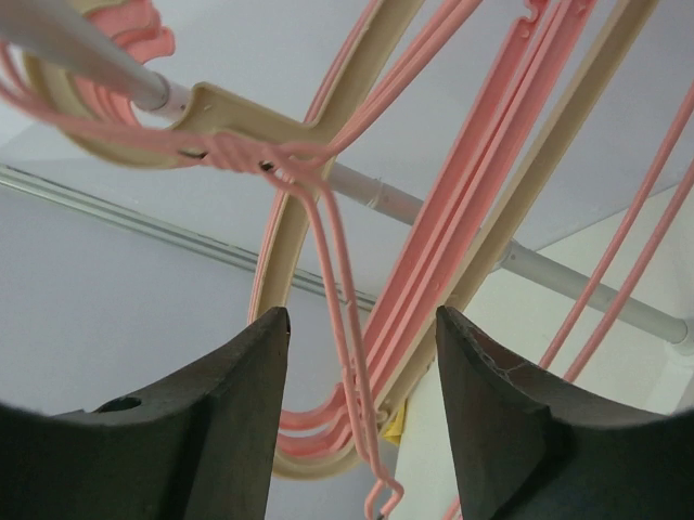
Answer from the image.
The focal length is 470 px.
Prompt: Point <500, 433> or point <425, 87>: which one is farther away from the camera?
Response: Point <425, 87> sits farther back.

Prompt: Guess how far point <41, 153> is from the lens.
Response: 82.0 cm or so.

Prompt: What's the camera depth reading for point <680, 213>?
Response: That's 52.1 cm.

